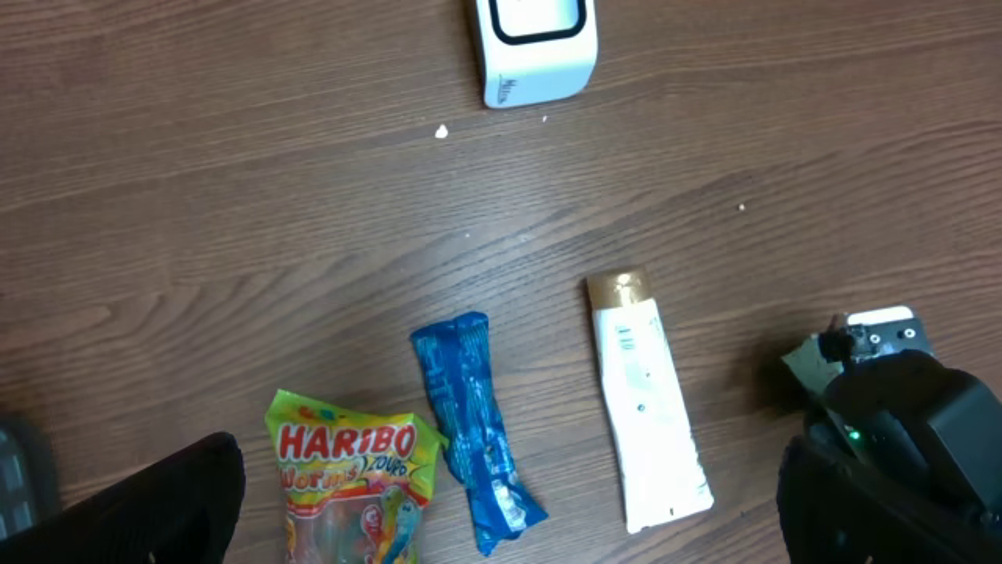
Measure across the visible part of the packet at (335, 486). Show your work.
Actual span: about 10.7 cm
Edge pixels: (281, 476), (428, 503)
Span in the image = sqrt((428 - 281)^2 + (503 - 476)^2) = 149 px
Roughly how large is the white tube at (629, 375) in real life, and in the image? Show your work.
Actual span: about 21.3 cm
Edge pixels: (600, 275), (672, 520)
Span in the image = sqrt((672 - 600)^2 + (520 - 275)^2) = 255 px
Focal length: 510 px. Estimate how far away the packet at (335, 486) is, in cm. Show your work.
Distance from the camera = focal length * actual span / span in the image = 510 * 10.7 / 149 = 36.6 cm
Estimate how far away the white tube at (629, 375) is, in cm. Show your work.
Distance from the camera = focal length * actual span / span in the image = 510 * 21.3 / 255 = 42.6 cm
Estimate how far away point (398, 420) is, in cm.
37.4
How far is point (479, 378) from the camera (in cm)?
38.6
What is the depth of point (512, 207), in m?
0.430
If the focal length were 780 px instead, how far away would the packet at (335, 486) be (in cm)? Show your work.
Distance from the camera = focal length * actual span / span in the image = 780 * 10.7 / 149 = 56.0 cm
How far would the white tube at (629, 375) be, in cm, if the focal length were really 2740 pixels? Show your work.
Distance from the camera = focal length * actual span / span in the image = 2740 * 21.3 / 255 = 228.9 cm
